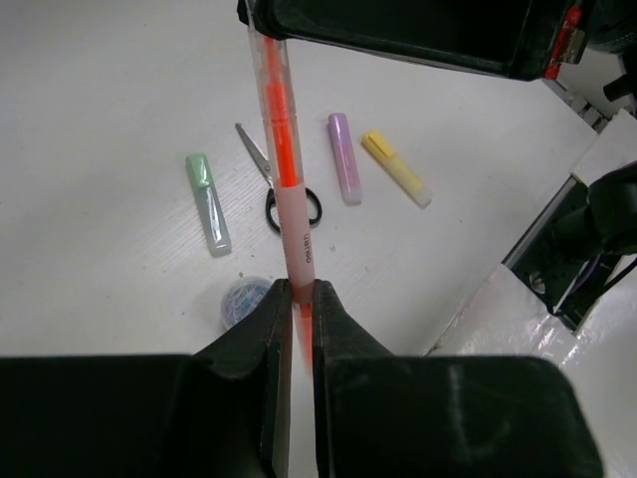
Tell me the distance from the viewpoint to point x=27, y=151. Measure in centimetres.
41.0 centimetres
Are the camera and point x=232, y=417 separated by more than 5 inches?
No
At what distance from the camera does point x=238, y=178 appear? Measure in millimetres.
453 millimetres
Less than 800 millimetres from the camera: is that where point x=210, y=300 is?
Yes
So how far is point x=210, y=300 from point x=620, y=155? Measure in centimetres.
64.3 centimetres
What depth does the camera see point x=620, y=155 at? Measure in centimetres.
59.9 centimetres
